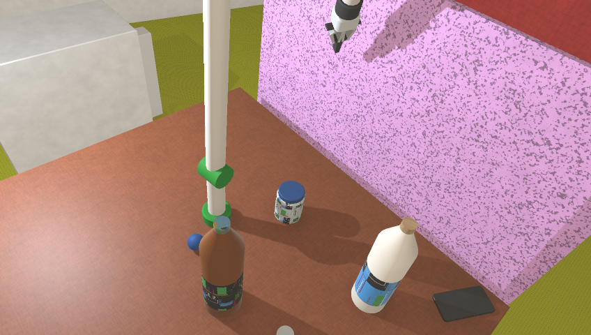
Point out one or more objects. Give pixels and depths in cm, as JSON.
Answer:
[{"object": "bottle", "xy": [385, 266], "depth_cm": 80.2}, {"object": "phone", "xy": [463, 303], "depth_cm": 98.9}, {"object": "jar", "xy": [289, 202], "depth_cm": 102.9}, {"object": "ball", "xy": [194, 241], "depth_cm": 97.9}]

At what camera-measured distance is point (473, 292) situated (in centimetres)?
101.6

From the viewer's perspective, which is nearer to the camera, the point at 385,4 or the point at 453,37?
the point at 453,37

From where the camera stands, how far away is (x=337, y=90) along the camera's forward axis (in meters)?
1.280

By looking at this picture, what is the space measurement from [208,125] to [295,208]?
0.346 m

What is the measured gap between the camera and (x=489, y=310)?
0.986 metres

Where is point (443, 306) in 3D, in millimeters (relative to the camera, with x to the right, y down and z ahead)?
(370, 347, 977)

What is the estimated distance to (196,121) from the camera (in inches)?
53.07

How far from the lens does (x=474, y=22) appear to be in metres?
0.871

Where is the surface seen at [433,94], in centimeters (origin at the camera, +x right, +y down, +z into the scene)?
(36.2, -19.1, 102.5)

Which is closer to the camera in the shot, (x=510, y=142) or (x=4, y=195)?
(x=510, y=142)

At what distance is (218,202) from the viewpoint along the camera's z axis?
1.007 m

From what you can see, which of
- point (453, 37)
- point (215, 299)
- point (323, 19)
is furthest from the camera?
point (323, 19)

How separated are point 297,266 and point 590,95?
74.0 centimetres

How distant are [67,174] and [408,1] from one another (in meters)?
1.039

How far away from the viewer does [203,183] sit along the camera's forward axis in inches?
45.83

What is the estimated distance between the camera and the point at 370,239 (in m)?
1.101

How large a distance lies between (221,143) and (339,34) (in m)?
0.434
